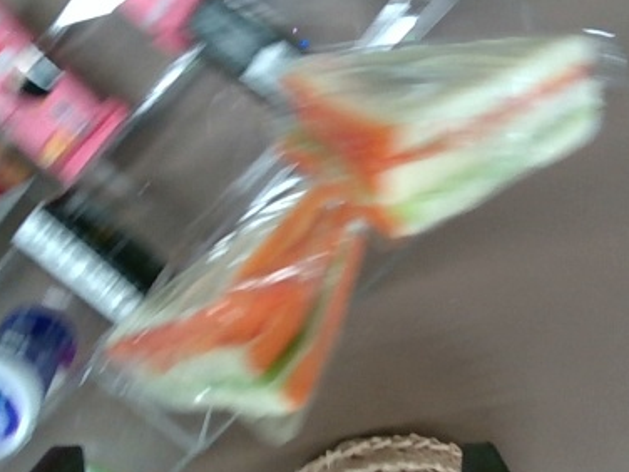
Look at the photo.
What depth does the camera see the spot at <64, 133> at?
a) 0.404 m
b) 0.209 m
a) 0.404 m
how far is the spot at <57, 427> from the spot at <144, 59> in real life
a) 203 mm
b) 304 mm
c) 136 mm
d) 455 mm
b) 304 mm
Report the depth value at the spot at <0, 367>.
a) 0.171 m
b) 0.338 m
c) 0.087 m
b) 0.338 m
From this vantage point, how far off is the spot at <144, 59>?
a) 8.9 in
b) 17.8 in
b) 17.8 in
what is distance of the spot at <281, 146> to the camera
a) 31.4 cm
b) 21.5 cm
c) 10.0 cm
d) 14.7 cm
a) 31.4 cm
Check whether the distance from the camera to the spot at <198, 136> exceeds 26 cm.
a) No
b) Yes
b) Yes
